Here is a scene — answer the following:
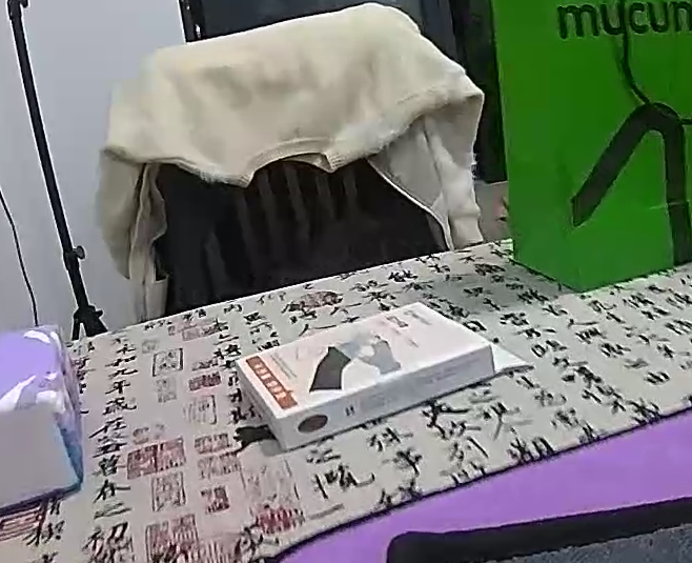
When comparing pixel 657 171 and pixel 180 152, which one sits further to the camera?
pixel 180 152

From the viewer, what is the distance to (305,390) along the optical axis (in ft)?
1.410

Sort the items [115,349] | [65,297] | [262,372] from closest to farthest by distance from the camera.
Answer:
1. [262,372]
2. [115,349]
3. [65,297]

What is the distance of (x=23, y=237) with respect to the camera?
1605 mm

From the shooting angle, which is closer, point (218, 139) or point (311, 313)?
point (311, 313)

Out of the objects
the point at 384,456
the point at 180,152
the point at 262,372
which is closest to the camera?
the point at 384,456

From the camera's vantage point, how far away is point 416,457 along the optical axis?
384mm

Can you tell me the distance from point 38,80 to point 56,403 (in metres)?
1.408

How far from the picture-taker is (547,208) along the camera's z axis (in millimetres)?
583

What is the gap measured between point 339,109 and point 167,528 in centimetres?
108.4

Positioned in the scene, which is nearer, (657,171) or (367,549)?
(367,549)

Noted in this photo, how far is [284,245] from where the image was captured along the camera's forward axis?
140.2cm

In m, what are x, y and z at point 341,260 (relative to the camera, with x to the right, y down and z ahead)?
(-0.009, -0.038, 1.425)

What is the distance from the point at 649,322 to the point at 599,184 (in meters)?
0.118

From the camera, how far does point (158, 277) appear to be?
137.2 centimetres

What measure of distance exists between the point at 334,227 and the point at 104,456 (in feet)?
3.260

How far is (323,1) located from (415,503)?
189.6 cm

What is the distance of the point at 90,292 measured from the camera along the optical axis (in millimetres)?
1720

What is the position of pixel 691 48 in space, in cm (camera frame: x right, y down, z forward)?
(25.7, -18.5, 54.0)

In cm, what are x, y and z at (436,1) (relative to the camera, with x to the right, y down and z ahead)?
(23.3, -76.4, 203.1)

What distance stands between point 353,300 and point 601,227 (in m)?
0.201

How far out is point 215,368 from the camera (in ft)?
1.780

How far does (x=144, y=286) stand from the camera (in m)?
1.359
